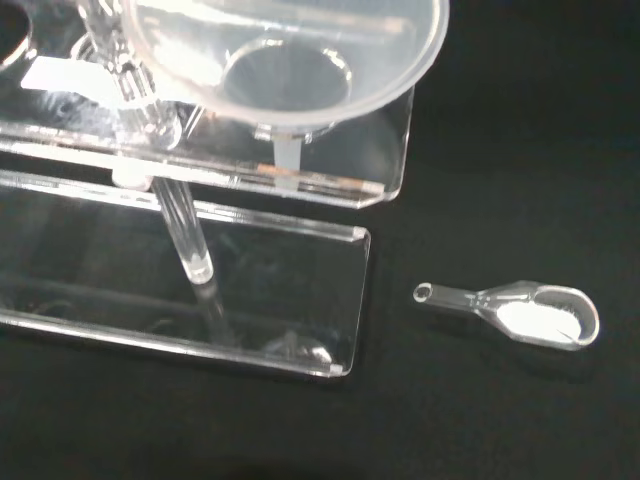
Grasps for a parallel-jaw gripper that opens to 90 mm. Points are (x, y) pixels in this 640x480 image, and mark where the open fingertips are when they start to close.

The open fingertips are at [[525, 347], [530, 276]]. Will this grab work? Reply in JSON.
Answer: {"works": true}

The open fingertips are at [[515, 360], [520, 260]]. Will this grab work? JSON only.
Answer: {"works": true}

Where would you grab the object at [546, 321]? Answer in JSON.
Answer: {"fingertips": [[524, 349], [530, 274]]}

